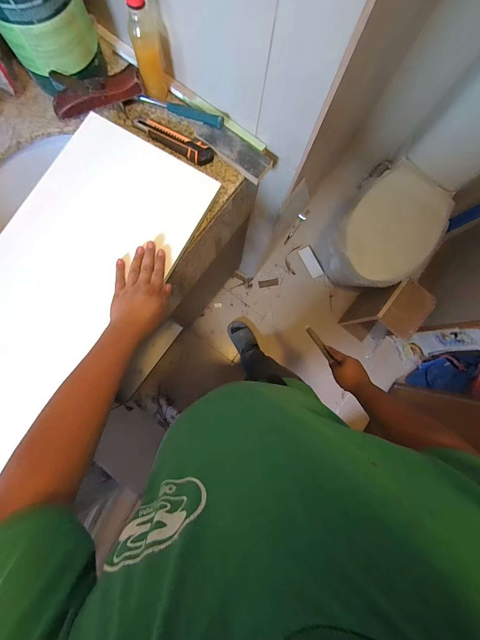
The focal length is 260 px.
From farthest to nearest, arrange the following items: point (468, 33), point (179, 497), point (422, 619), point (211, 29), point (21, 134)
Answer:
point (468, 33) → point (21, 134) → point (211, 29) → point (179, 497) → point (422, 619)

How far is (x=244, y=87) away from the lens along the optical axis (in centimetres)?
51.8

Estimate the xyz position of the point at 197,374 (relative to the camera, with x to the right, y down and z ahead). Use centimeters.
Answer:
(-23.6, 29.3, 141.5)

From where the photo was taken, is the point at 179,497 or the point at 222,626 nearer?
the point at 222,626

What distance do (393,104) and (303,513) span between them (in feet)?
5.175

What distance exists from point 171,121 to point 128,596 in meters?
0.757

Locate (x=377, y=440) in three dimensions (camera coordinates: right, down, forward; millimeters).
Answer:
(136, 119, 261)

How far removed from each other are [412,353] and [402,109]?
112.3 centimetres

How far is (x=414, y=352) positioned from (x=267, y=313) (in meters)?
0.759

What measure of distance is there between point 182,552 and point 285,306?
1.345 meters

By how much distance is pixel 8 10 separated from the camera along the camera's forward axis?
405 millimetres

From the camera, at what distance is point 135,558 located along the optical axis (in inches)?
7.66

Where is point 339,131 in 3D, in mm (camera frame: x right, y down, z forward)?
(469, -892, 1196)

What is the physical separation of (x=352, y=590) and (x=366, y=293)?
1.390 m

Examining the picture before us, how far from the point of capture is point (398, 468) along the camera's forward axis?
216mm

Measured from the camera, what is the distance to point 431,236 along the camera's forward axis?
1025 mm

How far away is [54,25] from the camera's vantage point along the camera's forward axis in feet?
1.471

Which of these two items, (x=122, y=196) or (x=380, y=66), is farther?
(x=380, y=66)

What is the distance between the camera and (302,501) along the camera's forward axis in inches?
7.73

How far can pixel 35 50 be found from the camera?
0.459 m

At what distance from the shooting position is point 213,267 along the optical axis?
1379 mm

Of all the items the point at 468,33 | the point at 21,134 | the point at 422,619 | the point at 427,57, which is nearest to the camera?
the point at 422,619

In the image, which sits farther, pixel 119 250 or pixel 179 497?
pixel 119 250
